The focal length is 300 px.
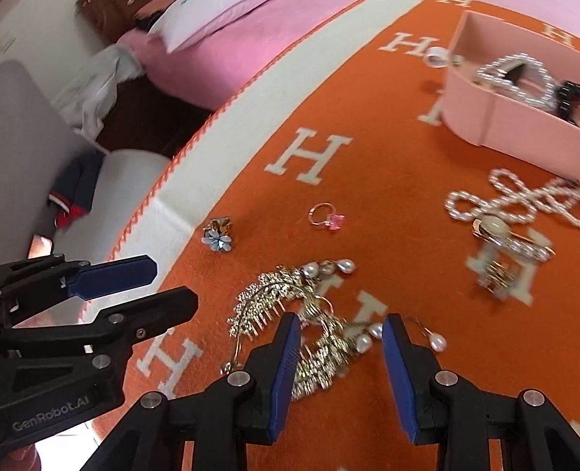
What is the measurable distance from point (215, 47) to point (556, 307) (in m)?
0.873

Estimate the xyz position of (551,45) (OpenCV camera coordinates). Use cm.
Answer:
(21.0, -17.3, 13.8)

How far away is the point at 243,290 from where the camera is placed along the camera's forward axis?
183mm

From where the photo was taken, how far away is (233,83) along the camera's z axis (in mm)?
731

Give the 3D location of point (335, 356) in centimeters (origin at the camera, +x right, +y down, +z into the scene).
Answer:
(2.3, 6.4, 14.7)

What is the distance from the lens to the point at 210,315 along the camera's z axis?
18.3 centimetres

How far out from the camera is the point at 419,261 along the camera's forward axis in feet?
0.500

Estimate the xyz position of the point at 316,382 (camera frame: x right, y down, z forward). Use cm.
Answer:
(1.2, 7.8, 14.4)

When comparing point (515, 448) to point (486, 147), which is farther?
point (486, 147)

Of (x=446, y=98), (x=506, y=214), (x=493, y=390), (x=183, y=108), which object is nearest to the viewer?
(x=493, y=390)

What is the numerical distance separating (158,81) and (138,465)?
1283 millimetres

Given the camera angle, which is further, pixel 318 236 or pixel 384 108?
pixel 384 108

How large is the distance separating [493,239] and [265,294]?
13.9cm

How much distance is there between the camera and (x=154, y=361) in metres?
0.185

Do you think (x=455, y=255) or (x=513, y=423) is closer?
(x=513, y=423)

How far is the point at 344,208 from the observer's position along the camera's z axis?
18.2 centimetres

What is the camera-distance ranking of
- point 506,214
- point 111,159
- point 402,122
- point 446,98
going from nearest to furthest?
point 506,214 → point 446,98 → point 402,122 → point 111,159

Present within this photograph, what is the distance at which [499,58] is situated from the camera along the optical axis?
185mm

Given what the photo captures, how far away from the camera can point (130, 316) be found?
0.367ft

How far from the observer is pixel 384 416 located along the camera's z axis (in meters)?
0.125

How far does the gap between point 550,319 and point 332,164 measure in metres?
0.172

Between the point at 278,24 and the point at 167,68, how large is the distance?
0.490 metres

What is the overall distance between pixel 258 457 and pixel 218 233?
146mm
